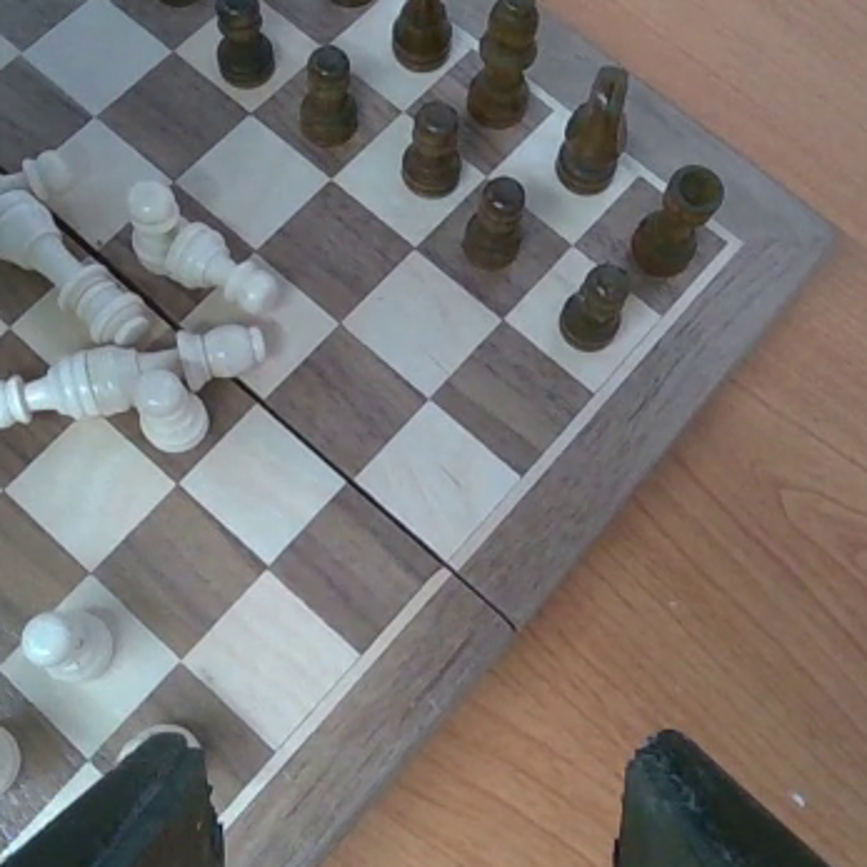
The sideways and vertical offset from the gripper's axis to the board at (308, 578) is 2.7 cm to the left and 6.1 cm down.
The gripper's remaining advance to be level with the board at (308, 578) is 12.6 cm.
